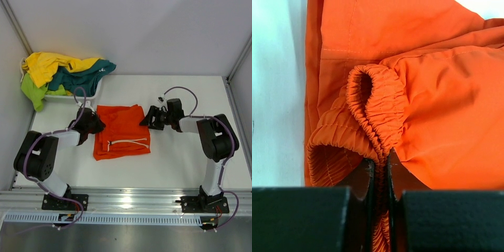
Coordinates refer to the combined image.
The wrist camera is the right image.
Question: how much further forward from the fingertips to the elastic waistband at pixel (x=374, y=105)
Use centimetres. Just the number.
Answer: 0.9

